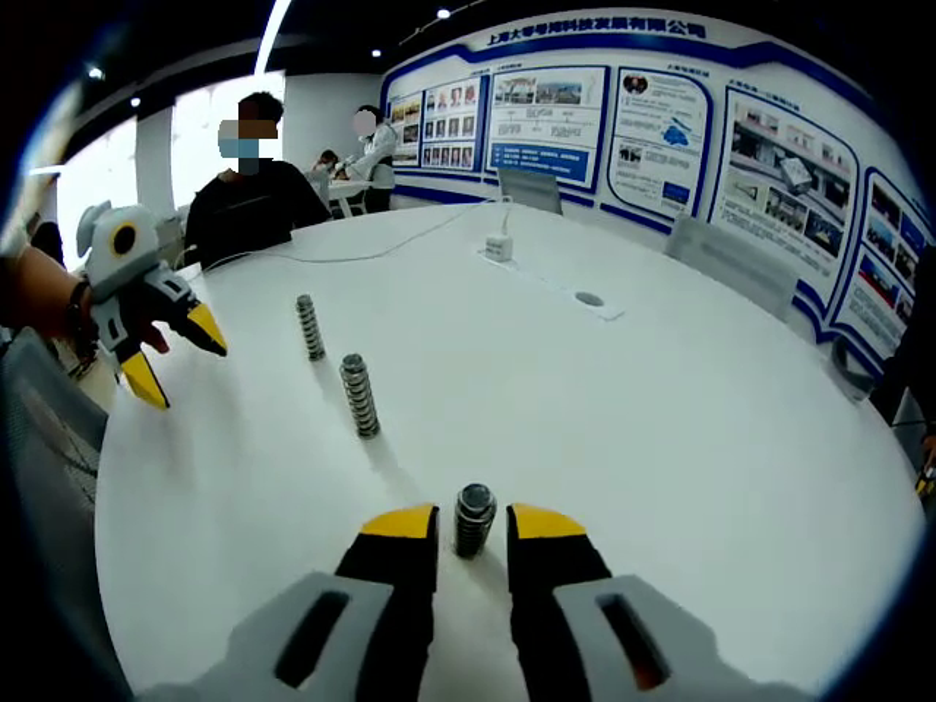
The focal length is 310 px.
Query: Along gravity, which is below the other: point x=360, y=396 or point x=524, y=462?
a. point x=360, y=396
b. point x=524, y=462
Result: b.
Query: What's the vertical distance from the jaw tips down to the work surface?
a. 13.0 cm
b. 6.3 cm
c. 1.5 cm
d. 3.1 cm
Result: d.
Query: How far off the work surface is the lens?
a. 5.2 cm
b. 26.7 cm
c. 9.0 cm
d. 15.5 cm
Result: d.
